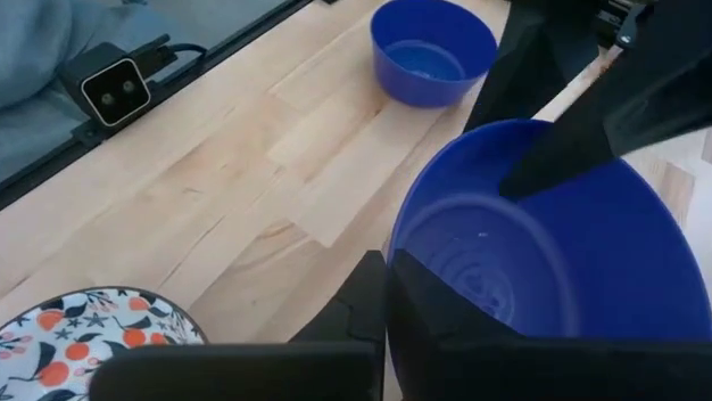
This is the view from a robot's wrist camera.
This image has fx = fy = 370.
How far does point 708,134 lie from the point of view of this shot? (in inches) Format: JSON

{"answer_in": 15.3}

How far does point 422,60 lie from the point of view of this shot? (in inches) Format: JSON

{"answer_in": 15.0}

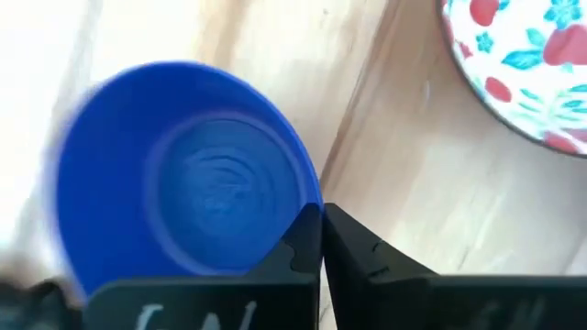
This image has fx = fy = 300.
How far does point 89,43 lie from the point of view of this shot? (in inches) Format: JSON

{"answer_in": 6.3}

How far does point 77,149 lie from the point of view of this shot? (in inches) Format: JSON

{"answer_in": 4.8}

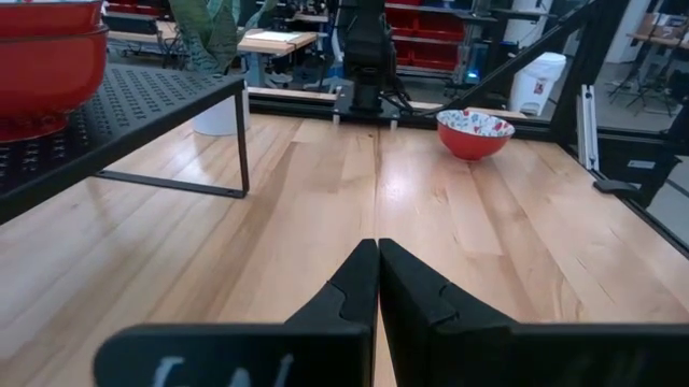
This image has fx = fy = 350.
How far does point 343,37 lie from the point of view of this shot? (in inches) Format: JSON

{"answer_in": 23.2}

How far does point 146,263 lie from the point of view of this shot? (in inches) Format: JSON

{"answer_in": 12.1}

